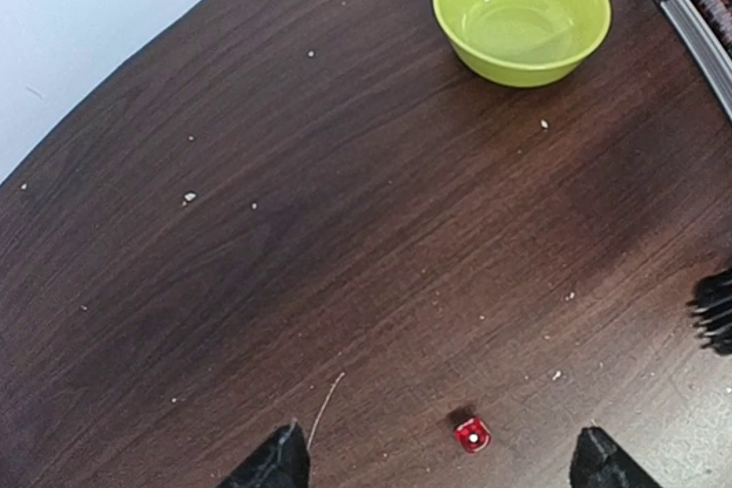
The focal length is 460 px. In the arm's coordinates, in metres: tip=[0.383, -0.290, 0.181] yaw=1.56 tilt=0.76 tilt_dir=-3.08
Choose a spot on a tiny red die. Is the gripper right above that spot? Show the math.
Tiny red die: pixel (472, 433)
Spot straight below the gripper: (458, 403)
Gap right in the image ≈ 0.008 m
Gap up in the image ≈ -0.017 m
Image right, in the arm's axes = (cos(yaw), sin(yaw)) = (cos(1.56), sin(1.56)) = (0.011, 1.000)
Image up, in the arm's axes = (-sin(yaw), cos(yaw)) = (-1.000, 0.011)
Move = gap right * image right + gap up * image up = 0.008 * (0.011, 1.000) + (-0.017) * (-1.000, 0.011) = (0.017, 0.008) m
Goal = tip + move = (0.383, -0.290) + (0.017, 0.008) = (0.400, -0.282) m
Length of the move = sqrt(0.017^2 + 0.008^2) = 0.019 m
Lined up (within 0.02 m)? 0.019 < 0.02, so yes
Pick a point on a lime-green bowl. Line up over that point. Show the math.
Lime-green bowl: pixel (522, 11)
Spot straight below the gripper: (458, 403)
Gap right in the image ≈ 0.051 m
Gap up in the image ≈ 0.262 m
Image right, in the arm's axes = (cos(yaw), sin(yaw)) = (cos(1.56), sin(1.56)) = (0.011, 1.000)
Image up, in the arm's axes = (-sin(yaw), cos(yaw)) = (-1.000, 0.011)
Move = gap right * image right + gap up * image up = 0.051 * (0.011, 1.000) + 0.262 * (-1.000, 0.011) = (-0.261, 0.054) m
Goal = tip + move = (0.383, -0.290) + (-0.261, 0.054) = (0.122, -0.236) m
Length of the move = sqrt((-0.261)^2 + 0.054^2) = 0.267 m
Lined up before moving (within 0.02 m)? 0.267 >= 0.02, so no
